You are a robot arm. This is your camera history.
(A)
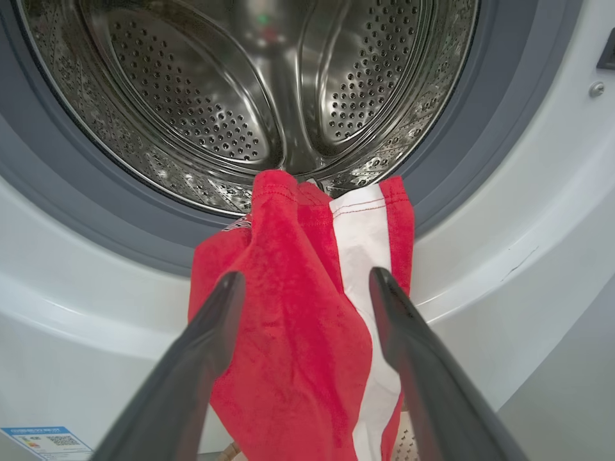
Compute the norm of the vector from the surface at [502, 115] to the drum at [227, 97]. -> 16.7 in
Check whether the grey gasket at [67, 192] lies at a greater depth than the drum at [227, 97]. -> no
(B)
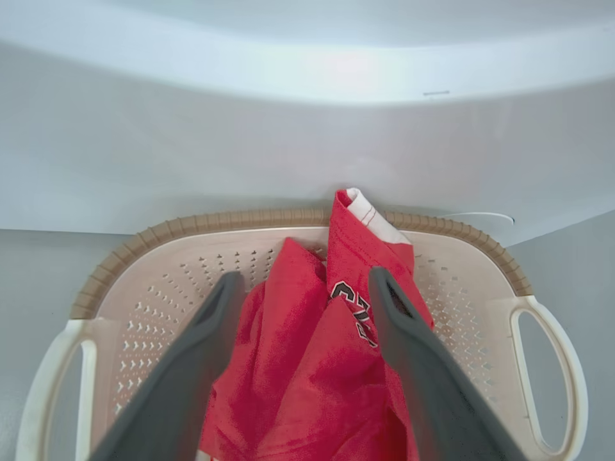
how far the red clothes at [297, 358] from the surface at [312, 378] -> Best guess: 0.9 in.
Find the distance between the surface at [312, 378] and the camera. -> I'd say 6.6 in.
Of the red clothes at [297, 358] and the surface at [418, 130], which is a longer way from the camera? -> The red clothes at [297, 358] is farther.
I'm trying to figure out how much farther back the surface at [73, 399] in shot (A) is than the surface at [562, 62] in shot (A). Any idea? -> Close to 4.1 in.
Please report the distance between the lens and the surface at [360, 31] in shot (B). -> I'd estimate 4.5 in.
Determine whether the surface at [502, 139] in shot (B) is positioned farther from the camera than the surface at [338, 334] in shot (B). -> no
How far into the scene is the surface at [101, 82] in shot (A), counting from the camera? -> It's 17.5 in away.
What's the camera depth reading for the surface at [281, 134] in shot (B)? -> Depth: 5.7 in.
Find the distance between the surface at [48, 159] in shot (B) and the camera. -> Looks like 5.9 in.
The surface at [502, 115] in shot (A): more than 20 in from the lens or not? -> no
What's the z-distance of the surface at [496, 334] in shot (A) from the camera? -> It's 11.5 in away.
